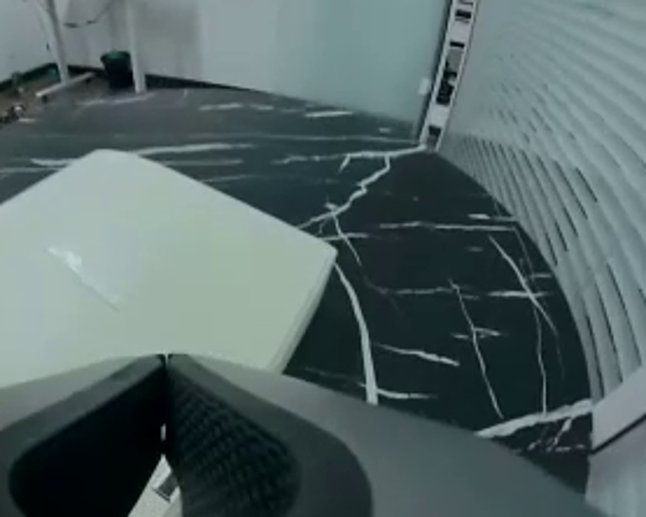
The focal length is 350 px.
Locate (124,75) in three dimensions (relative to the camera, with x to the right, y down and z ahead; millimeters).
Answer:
(-1384, -1355, 2080)

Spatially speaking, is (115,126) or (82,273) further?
(115,126)

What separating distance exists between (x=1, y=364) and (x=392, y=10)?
80.08 inches

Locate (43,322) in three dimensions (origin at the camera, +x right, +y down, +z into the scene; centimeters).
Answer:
(-17.2, 5.1, 18.0)

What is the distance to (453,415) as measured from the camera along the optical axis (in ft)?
0.75

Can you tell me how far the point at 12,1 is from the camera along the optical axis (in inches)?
61.21

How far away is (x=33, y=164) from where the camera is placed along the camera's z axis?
315 millimetres

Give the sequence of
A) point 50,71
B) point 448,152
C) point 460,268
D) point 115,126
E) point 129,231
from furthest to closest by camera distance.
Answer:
1. point 50,71
2. point 448,152
3. point 115,126
4. point 460,268
5. point 129,231

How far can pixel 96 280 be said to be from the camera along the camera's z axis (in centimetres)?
21.3

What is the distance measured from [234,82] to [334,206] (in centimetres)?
211.2

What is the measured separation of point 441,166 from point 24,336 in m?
0.46

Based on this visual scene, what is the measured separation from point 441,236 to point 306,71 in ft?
6.02

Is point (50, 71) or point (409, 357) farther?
point (50, 71)

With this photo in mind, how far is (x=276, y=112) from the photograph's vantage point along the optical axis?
501 millimetres

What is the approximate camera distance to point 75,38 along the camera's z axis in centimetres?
201.6

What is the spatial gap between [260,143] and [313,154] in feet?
0.23

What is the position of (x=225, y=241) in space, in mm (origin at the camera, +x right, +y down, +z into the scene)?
(-72, -12, 264)

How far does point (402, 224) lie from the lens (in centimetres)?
35.3

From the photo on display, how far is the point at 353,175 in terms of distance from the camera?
1.323 feet

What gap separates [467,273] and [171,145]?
0.35m

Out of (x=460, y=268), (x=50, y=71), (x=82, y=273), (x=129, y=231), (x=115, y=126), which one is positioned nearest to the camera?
(x=82, y=273)

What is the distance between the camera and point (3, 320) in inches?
6.64

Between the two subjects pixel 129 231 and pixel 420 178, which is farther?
pixel 420 178
